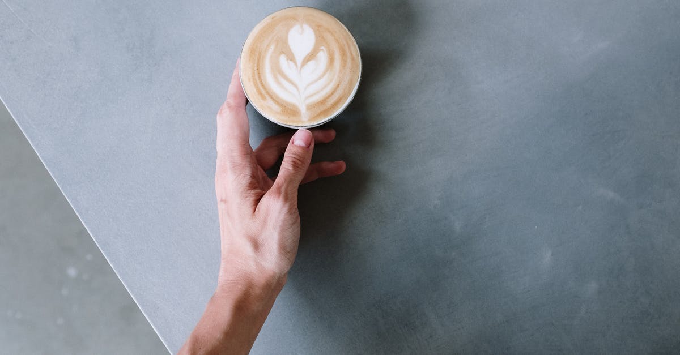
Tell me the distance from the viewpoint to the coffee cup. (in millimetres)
400
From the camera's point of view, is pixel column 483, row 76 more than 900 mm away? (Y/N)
N
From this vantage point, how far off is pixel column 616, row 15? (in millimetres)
440
